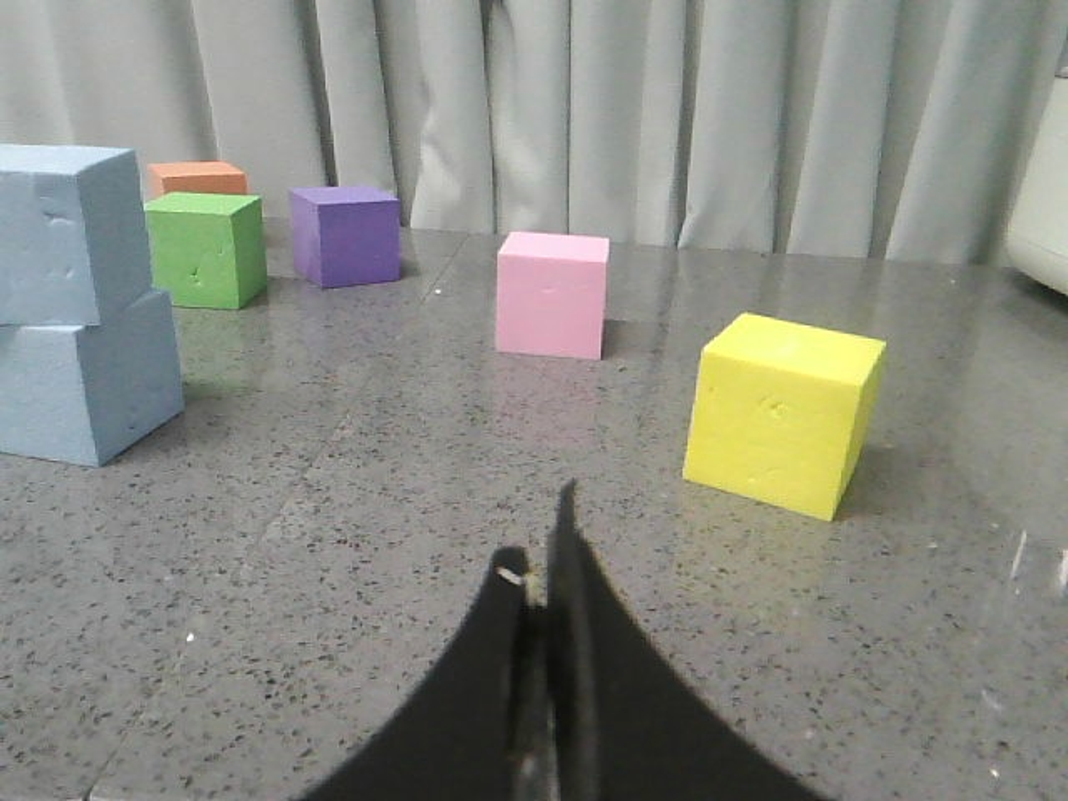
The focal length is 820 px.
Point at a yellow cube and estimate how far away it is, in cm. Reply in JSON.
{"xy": [788, 391], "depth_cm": 31.7}
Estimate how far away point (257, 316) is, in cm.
51.9
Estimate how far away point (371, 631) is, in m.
0.254
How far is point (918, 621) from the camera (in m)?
0.272
